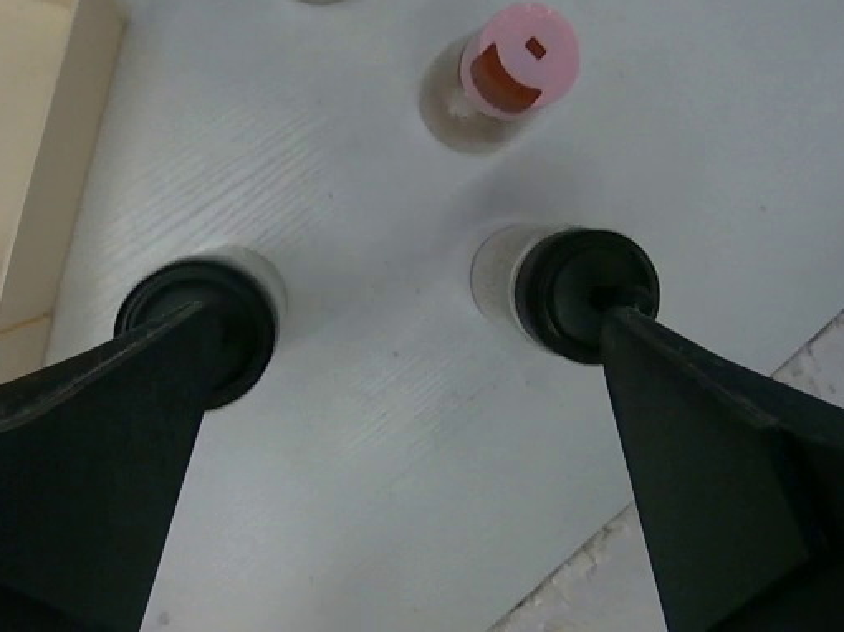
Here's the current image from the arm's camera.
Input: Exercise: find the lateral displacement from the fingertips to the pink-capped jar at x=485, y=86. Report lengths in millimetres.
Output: 28 mm to the right.
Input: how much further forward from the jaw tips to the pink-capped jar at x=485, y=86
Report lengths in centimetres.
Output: 15.3 cm.
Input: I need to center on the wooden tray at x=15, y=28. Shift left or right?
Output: Left.
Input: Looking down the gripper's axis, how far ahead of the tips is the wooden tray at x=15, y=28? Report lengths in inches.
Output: 8.5 in.
